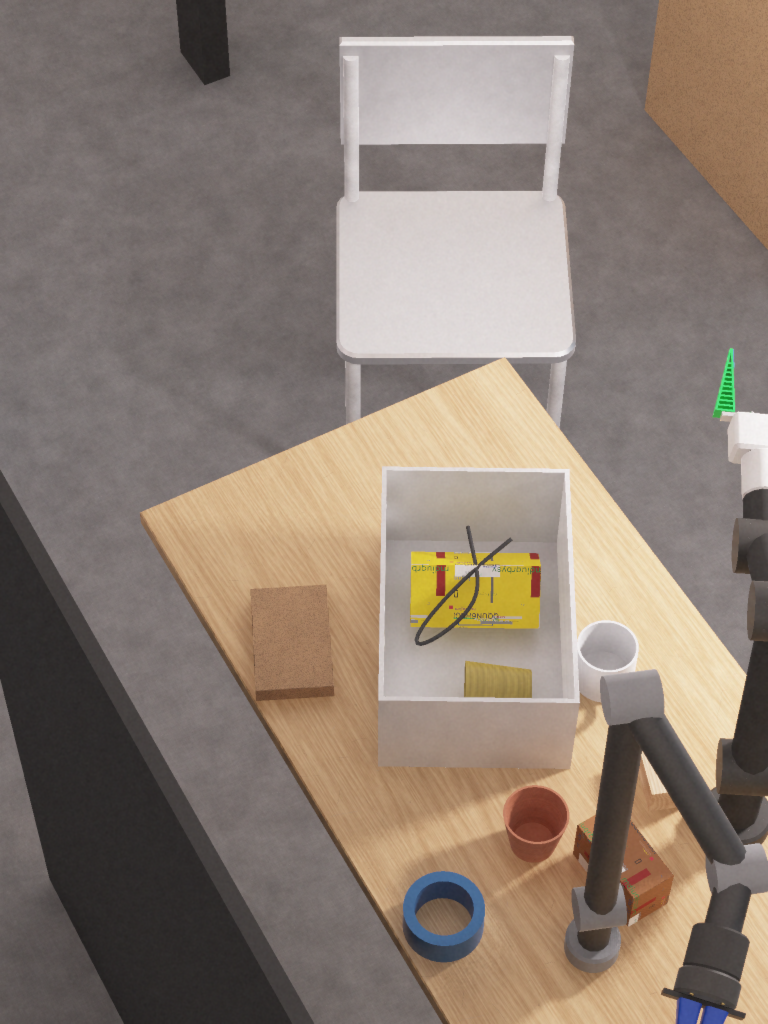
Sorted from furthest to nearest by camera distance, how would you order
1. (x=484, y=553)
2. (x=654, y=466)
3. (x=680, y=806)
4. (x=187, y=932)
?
(x=654, y=466) > (x=484, y=553) > (x=187, y=932) > (x=680, y=806)

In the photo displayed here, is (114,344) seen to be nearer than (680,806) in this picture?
No

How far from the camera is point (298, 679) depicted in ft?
10.184

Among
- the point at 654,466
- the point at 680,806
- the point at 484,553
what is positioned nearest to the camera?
the point at 680,806

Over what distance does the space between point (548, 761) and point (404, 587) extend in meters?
0.351

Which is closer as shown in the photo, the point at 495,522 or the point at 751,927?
the point at 751,927

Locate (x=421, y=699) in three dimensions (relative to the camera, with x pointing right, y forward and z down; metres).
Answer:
(0.048, 2.919, 0.242)

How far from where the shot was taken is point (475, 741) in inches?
118.07

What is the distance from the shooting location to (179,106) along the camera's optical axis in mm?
5151

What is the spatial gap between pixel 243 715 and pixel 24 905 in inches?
21.13

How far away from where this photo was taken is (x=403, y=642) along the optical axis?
10.399 feet

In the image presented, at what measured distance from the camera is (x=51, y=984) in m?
3.877

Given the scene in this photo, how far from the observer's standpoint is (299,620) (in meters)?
3.162

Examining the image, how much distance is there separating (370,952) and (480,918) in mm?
1085

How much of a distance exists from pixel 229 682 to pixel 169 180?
1321 millimetres

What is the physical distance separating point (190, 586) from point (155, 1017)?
26.57 inches

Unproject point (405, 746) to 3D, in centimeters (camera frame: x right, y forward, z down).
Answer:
(2.9, 301.2, 31.2)

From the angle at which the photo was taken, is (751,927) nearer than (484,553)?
Yes

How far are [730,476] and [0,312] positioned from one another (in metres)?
1.565

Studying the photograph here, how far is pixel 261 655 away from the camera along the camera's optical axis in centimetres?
312.7

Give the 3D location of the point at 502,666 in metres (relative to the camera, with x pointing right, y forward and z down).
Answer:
(0.161, 3.077, 0.210)

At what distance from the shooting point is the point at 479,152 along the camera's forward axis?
199.58 inches

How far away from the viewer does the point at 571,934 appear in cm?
287.2
